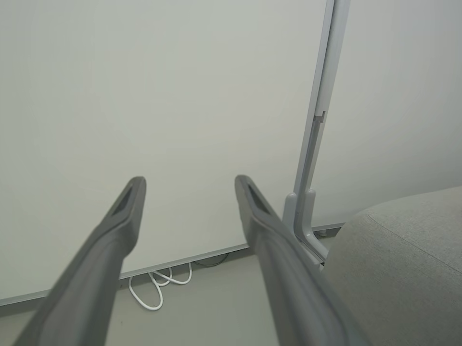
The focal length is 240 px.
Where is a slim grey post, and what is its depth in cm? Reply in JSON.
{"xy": [300, 198], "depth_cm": 80.8}
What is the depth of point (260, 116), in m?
0.635
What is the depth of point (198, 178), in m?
0.636
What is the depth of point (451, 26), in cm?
72.8
